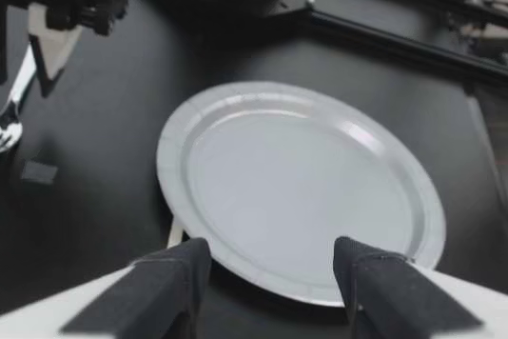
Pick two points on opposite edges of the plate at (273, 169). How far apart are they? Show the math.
Actual size ≈ 26.0 cm
Edge pixels: (161, 138), (441, 251)
Size in pixels = √((441 - 161)² + (251 - 138)²) = 302 px
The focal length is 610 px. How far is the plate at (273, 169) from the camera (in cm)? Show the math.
Depth = focal length · actual size / size in pixels = 610 · 26.0 / 302 = 52.5 cm
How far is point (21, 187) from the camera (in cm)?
45.5
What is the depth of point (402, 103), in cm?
68.8
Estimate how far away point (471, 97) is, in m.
0.743
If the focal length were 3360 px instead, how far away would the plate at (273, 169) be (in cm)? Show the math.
Depth = focal length · actual size / size in pixels = 3360 · 26.0 / 302 = 289.3 cm
